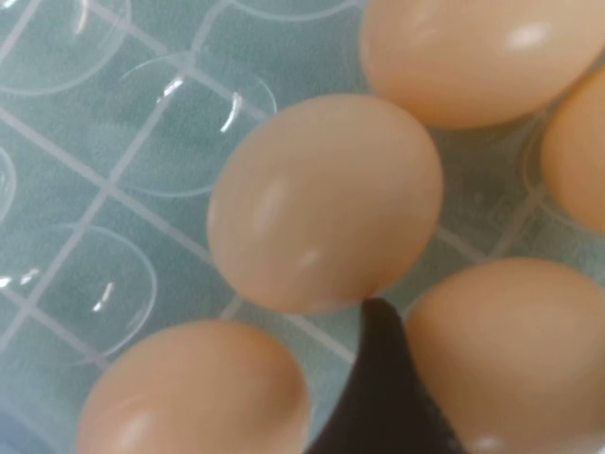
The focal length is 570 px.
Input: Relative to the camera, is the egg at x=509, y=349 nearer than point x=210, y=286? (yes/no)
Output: yes
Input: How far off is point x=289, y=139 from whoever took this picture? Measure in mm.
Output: 119 millimetres
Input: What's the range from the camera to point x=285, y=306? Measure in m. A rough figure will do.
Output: 0.12 metres
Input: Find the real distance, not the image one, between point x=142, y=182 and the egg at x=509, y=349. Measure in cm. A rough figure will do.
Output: 10 centimetres
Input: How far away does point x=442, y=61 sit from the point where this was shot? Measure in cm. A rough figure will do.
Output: 11 centimetres
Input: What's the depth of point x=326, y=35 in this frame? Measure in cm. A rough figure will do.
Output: 16 centimetres
